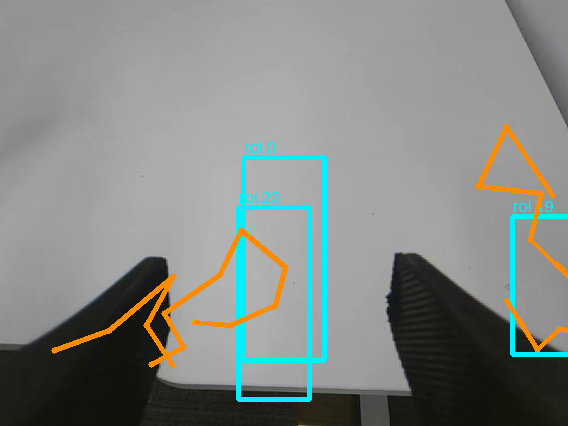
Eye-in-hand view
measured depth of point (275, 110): 488 millimeters
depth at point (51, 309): 351 millimeters
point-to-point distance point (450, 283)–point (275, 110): 408 millimeters
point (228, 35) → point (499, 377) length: 562 millimeters
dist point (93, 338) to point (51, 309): 318 millimeters
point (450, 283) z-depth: 100 millimeters
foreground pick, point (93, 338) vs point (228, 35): point (93, 338)
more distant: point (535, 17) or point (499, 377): point (535, 17)
